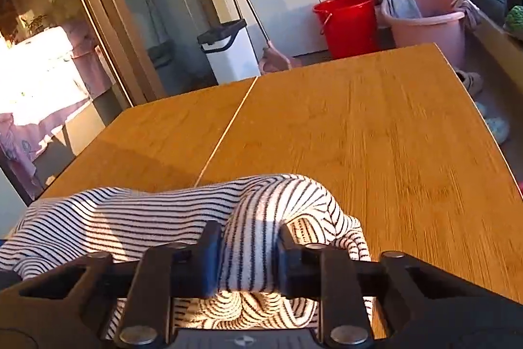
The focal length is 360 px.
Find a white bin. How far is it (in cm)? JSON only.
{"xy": [228, 48], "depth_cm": 161.9}
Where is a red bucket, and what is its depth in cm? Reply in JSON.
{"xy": [348, 18], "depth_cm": 158.4}
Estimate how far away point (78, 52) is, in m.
1.722
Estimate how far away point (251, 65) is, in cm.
177.3
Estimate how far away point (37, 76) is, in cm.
150.3
